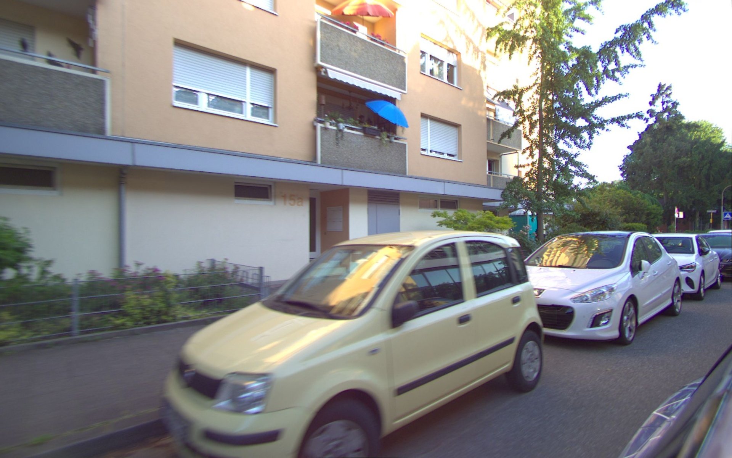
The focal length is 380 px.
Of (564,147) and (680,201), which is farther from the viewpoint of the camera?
(680,201)

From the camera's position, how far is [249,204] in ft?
30.6

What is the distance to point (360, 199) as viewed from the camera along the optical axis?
38.1 ft

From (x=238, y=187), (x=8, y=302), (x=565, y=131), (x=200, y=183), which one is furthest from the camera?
(x=565, y=131)

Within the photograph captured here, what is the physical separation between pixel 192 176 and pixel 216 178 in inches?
20.3

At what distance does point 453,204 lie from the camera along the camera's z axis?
48.4 feet

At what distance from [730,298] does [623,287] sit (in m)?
5.44

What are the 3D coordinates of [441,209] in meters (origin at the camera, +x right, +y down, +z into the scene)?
(2.98, -0.54, 14.11)

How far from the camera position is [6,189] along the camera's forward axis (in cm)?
652

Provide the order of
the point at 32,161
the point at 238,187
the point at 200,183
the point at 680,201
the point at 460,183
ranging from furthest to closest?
the point at 680,201 > the point at 460,183 > the point at 238,187 > the point at 200,183 > the point at 32,161

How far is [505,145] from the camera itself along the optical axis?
67.3ft

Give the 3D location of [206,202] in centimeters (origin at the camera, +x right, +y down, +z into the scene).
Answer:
(-353, -49, 862)

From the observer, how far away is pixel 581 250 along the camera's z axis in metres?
5.98

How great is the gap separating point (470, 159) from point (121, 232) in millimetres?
12197

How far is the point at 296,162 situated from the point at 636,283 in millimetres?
7084

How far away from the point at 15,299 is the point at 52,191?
276 cm

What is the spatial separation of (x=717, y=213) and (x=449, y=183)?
5520 centimetres

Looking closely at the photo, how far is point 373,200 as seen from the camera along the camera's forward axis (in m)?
11.9

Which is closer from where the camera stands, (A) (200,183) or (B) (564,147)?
(A) (200,183)

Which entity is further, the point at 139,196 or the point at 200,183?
the point at 200,183

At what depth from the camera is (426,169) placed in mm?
13420

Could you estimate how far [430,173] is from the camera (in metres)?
13.6

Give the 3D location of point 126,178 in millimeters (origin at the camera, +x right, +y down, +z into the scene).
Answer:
(-4729, -892, 7637)
